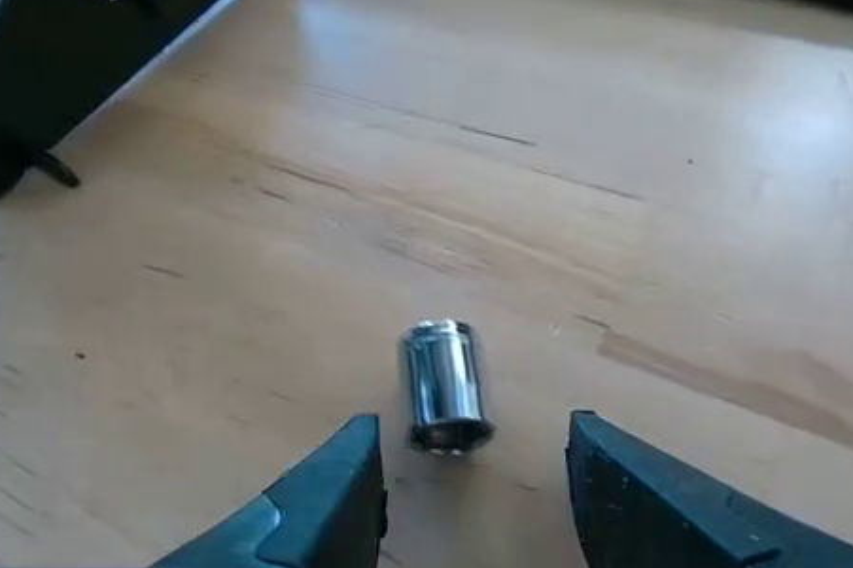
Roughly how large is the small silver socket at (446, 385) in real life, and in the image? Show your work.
Physical size ≈ 2.5 cm
Endpoints: (440, 321), (453, 453)
Apparent size = √((453 − 440)² + (453 − 321)²) = 133 px
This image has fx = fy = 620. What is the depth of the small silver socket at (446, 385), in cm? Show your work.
Distance from the camera = focal length × physical size / apparent size = 620 × 2.5 / 133 = 11.7 cm
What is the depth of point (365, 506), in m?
0.086
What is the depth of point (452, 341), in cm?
11.8
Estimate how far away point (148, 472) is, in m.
0.123
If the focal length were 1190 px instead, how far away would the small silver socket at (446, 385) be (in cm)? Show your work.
Distance from the camera = focal length × physical size / apparent size = 1190 × 2.5 / 133 = 22.4 cm
